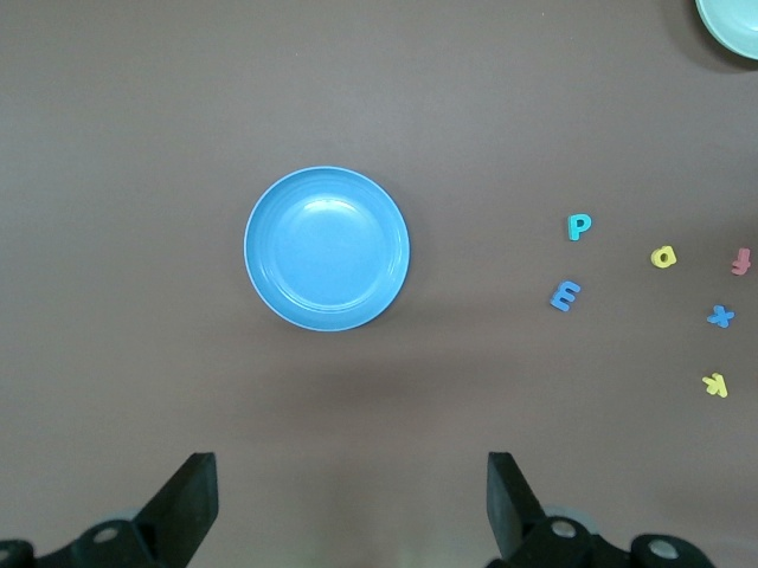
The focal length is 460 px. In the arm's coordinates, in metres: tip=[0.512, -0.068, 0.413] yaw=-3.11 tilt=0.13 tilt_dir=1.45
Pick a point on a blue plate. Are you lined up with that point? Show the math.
Blue plate: at (327, 245)
Going straight down, the gripper lands at: (380, 268)
Gap right in the image ≈ -0.065 m
Gap up in the image ≈ 0.030 m
Image right, in the arm's axes = (cos(yaw), sin(yaw)) = (cos(-3.11), sin(-3.11)) = (-1.000, -0.032)
Image up, in the arm's axes = (-sin(yaw), cos(yaw)) = (0.032, -1.000)
Move = gap right × image right + gap up × image up = -0.065 × (-1.000, -0.032) + 0.030 × (0.032, -1.000) = (0.066, -0.028) m
Target = tip + move = (0.512, -0.068) + (0.066, -0.028) = (0.578, -0.096) m
Length of the move = √(0.066² + (-0.028)²) = 0.072 m
Lined up (within 0.02 m)? 0.072 ≥ 0.02, so no
